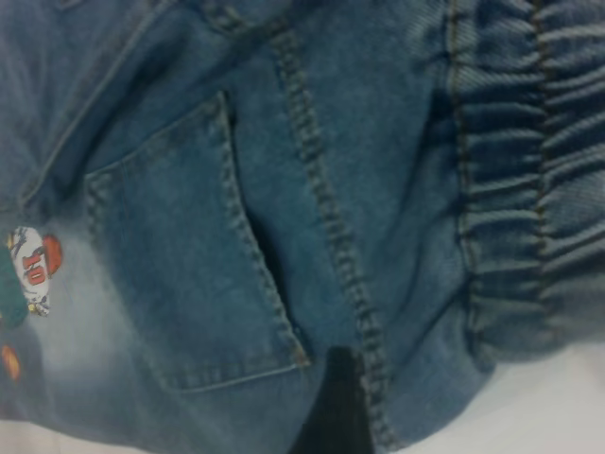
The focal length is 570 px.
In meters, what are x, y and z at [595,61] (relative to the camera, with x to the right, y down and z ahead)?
(0.074, -0.043, 0.145)

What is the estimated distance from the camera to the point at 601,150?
0.149 m

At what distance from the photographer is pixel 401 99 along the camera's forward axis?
17.5 cm

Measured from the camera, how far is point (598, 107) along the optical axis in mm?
147

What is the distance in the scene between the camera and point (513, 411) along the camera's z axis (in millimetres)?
186

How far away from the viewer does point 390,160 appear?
180mm

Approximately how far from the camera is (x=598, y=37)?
14.3 cm

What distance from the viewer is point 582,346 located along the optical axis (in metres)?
0.167

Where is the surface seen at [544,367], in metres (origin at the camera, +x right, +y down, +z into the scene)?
(0.075, 0.041, 0.175)

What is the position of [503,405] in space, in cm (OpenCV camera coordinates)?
(6.7, 5.6, 18.8)

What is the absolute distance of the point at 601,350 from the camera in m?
0.164

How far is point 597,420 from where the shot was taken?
6.60 inches
